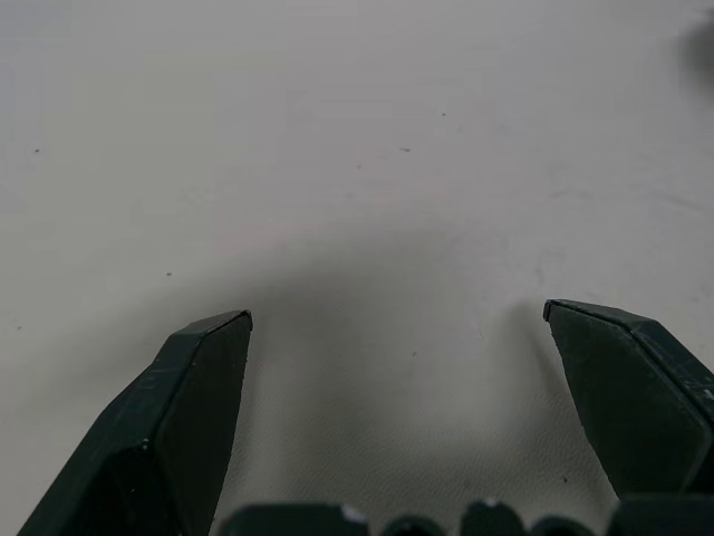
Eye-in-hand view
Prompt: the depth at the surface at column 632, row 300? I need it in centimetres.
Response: 11.5 cm.

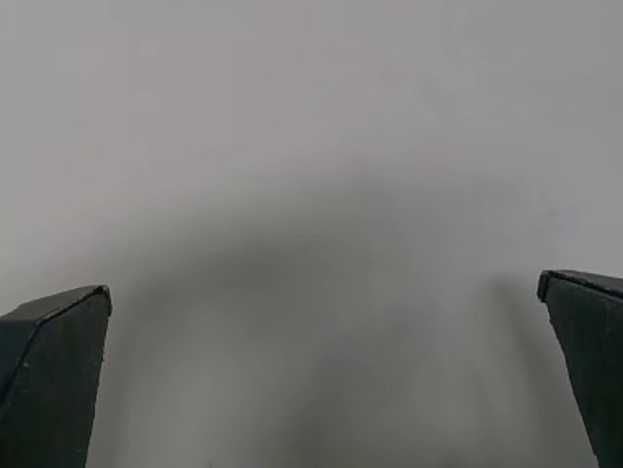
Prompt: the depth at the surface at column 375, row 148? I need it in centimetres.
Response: 13.8 cm.

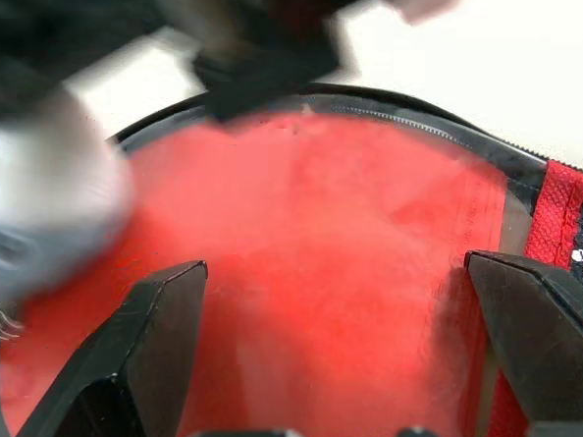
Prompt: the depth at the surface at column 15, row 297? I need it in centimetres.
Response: 10.5 cm.

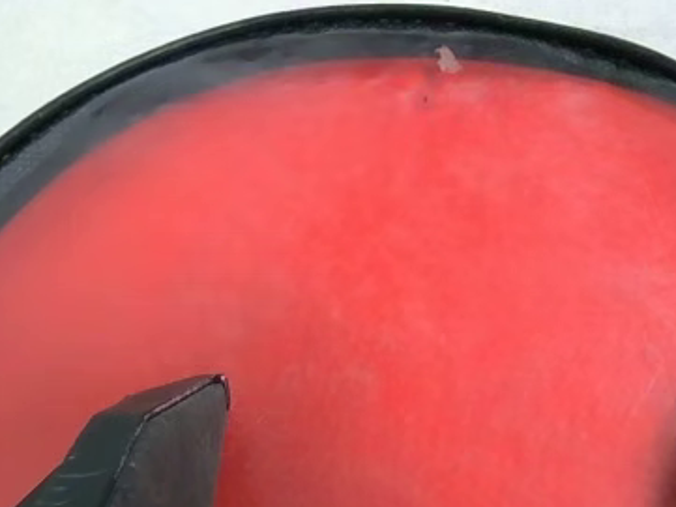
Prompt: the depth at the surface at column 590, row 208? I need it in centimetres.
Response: 12.1 cm.

